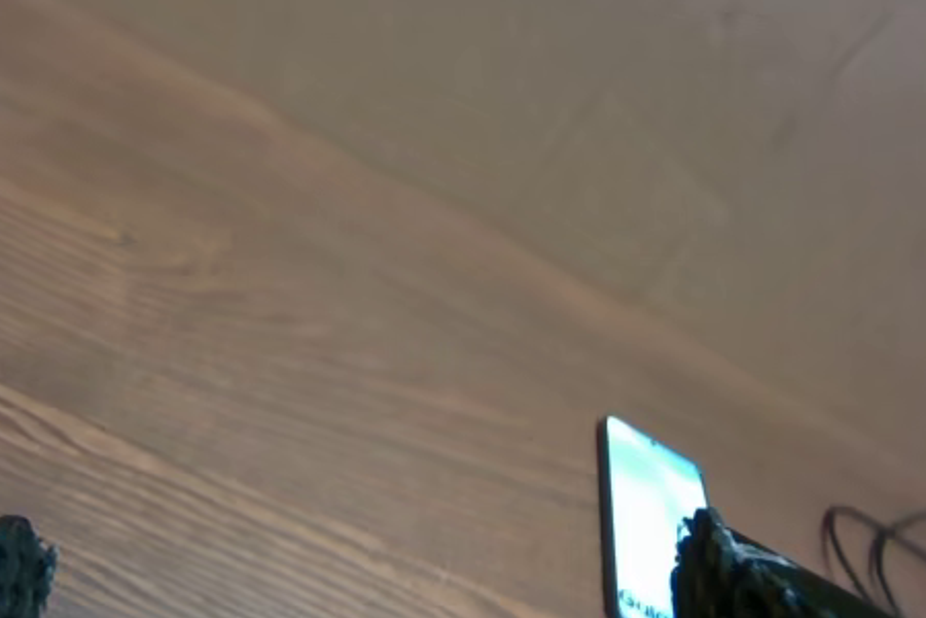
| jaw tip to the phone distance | 35.8 cm |
